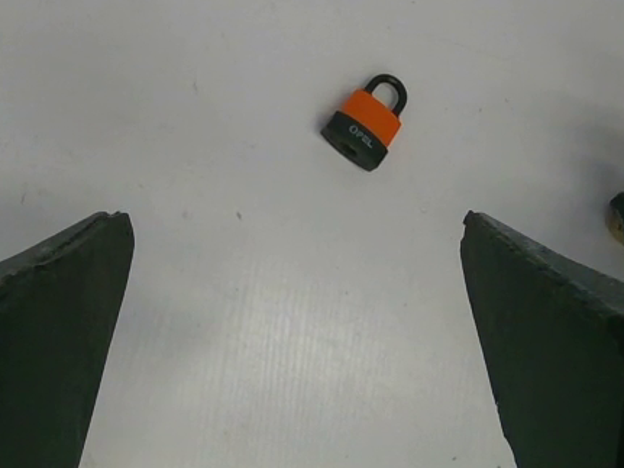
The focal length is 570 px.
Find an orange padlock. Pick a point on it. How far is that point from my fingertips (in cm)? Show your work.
Where the fingertips would meet: at (293, 224), depth ≈ 14.9 cm
Orange padlock: at (361, 131), depth ≈ 38.6 cm
Ahead = object depth - fingertip depth = 38.6 - 14.9 = 23.7 cm
Right of the fingertips ≈ 4.6 cm
Down from the fingertips ≈ -3.4 cm
Total distance = √(ahead² + right² + down²) = √(23.7² + 4.6² + (-3.4)²) = 24.4 cm
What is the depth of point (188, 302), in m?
0.355
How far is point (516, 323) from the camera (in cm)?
11.0
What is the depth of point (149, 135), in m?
0.370
